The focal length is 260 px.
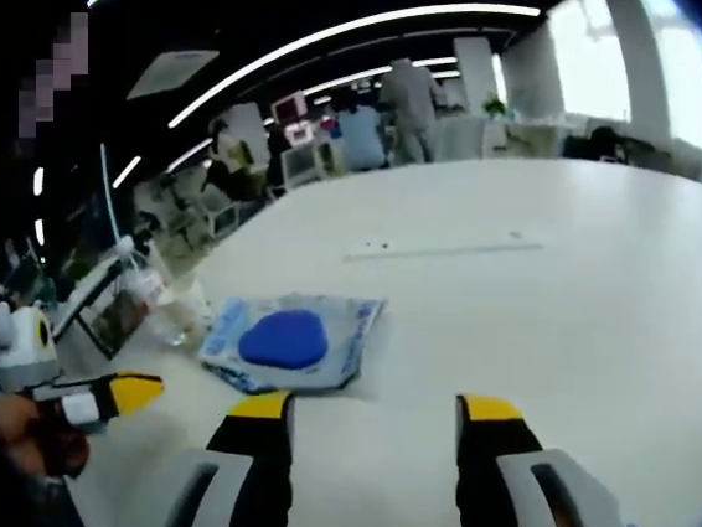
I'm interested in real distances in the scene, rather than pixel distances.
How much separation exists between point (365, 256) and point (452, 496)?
1.078 feet

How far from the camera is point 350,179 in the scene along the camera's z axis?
0.921 metres

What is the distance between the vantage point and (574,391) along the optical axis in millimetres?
126

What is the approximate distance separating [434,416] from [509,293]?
0.515ft

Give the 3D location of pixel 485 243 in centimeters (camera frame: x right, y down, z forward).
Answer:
(18.7, -3.0, 33.3)

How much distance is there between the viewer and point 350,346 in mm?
226

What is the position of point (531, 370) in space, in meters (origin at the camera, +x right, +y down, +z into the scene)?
(0.143, 0.084, 0.160)

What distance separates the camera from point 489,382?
16.7cm

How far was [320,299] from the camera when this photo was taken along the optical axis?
0.993 feet

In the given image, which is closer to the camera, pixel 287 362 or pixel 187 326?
pixel 287 362

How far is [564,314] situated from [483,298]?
9.1 centimetres

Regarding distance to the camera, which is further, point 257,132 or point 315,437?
point 257,132

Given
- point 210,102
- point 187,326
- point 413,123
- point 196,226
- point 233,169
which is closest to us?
point 187,326

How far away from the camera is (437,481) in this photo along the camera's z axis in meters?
0.117

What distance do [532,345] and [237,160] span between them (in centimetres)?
344.8

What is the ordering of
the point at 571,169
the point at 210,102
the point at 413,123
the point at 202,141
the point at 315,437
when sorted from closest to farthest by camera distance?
the point at 315,437, the point at 571,169, the point at 413,123, the point at 210,102, the point at 202,141

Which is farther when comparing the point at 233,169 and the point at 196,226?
the point at 196,226

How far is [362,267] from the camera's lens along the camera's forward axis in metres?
0.366

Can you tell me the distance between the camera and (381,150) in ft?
7.702

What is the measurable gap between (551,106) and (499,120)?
1753 millimetres

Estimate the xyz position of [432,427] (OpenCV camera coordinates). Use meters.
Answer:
(0.056, 0.116, 0.153)

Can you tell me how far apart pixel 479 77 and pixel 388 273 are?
5562 mm

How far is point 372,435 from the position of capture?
0.528ft
